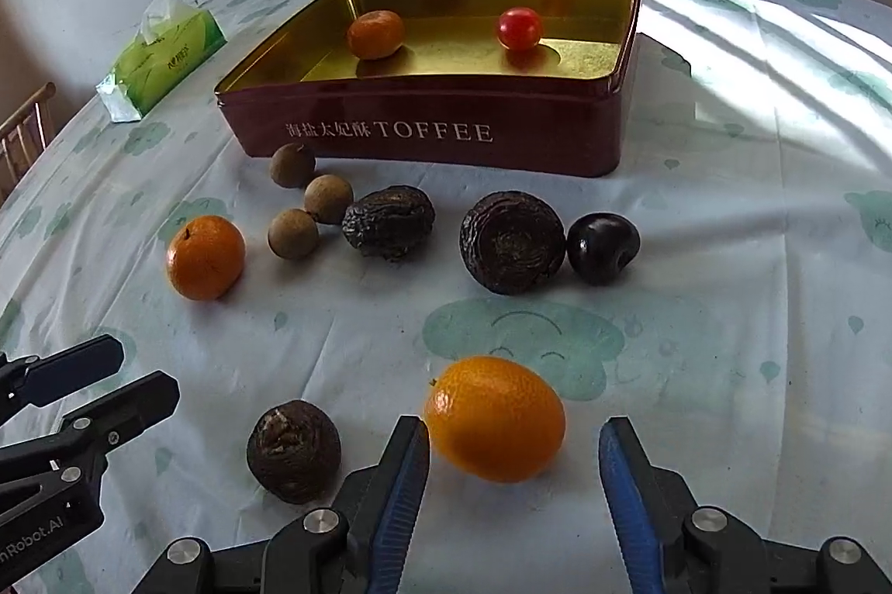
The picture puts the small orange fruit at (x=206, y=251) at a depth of 182 mm.
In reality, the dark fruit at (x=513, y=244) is 38 mm wide.
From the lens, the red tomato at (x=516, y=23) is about 263 mm away.
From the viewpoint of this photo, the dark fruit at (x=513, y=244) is 168 mm away.
